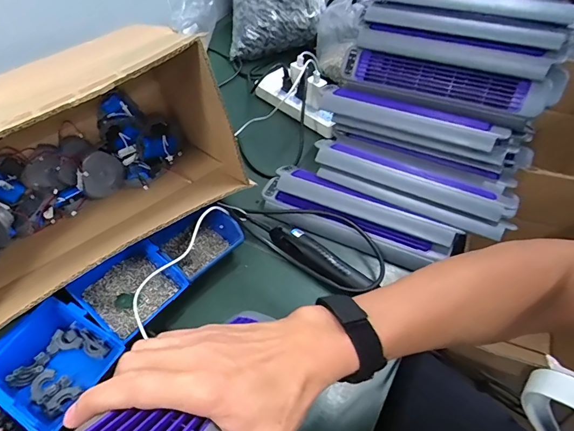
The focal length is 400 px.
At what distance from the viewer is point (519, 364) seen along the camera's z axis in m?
0.72

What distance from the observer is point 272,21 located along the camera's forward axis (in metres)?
0.94

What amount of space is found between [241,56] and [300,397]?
904 millimetres

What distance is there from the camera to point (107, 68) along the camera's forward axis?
0.45 metres

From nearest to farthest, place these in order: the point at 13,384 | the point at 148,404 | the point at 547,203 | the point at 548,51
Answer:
1. the point at 148,404
2. the point at 13,384
3. the point at 548,51
4. the point at 547,203

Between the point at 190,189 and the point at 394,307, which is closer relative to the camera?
the point at 394,307

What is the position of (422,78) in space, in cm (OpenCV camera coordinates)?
(21.3, -21.6, 63.7)

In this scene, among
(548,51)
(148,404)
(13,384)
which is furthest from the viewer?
(548,51)

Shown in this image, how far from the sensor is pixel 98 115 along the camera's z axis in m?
0.69

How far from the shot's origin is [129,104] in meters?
0.69

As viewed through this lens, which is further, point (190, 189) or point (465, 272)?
point (190, 189)

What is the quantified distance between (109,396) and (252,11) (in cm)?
93.6

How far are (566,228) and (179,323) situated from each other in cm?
119.4

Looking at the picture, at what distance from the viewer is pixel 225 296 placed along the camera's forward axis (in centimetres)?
58.3

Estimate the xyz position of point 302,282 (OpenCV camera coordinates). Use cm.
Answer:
(2.1, 9.6, 57.3)

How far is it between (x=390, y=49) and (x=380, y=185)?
23.0 cm

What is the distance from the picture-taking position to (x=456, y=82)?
0.62 m

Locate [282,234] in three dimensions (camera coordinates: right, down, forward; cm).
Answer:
(-0.7, 2.9, 59.9)

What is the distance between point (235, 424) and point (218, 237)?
0.41m

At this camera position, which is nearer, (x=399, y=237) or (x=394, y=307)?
(x=394, y=307)

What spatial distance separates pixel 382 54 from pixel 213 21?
61.6 cm

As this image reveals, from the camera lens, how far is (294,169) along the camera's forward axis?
0.68 meters

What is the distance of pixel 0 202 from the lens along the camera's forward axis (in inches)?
24.45
